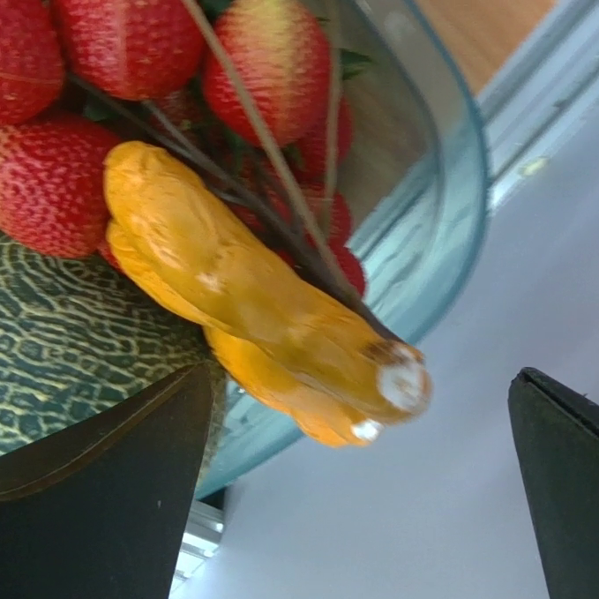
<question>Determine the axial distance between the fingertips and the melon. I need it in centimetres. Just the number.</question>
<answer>1.3</answer>
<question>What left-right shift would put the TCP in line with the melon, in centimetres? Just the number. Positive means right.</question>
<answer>-9.5</answer>
